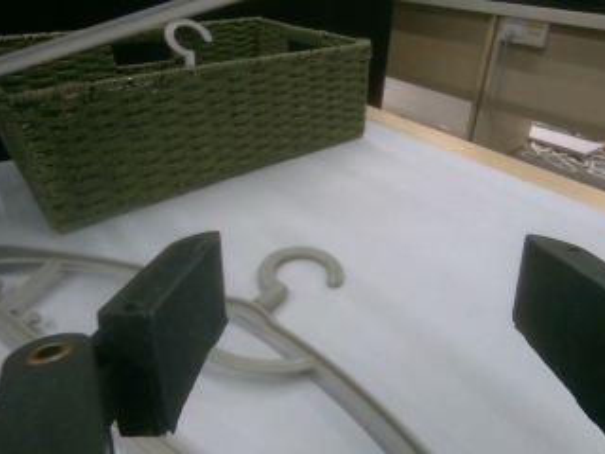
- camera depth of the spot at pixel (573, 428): 8.4 in
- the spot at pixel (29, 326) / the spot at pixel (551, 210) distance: 17.8 in
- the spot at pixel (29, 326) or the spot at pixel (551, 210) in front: the spot at pixel (29, 326)
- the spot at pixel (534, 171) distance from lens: 19.6 in
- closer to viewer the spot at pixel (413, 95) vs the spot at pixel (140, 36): the spot at pixel (140, 36)
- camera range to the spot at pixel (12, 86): 20.2 in
